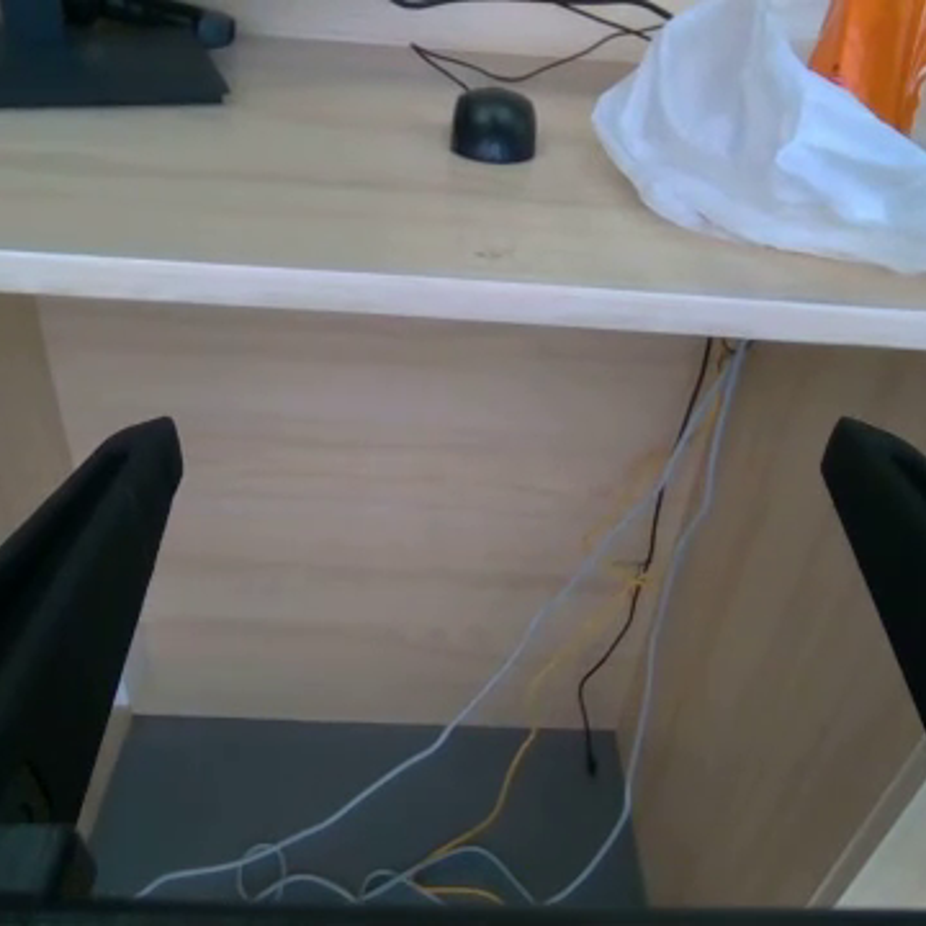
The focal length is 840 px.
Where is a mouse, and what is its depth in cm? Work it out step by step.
Pixel: (495, 124)
Endpoints: (453, 126), (536, 126)
Size in pixels = 536 − 453 = 83 px
True size ≈ 4.9 cm
Distance = focal length × true size / size in pixels = 840 × 4.9 / 83 = 49.6 cm
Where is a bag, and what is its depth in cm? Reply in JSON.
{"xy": [760, 155], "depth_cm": 36.5}
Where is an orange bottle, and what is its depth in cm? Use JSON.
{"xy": [850, 52], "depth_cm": 44.4}
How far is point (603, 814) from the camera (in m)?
1.194
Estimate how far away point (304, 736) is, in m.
1.239
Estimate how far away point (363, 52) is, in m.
0.699
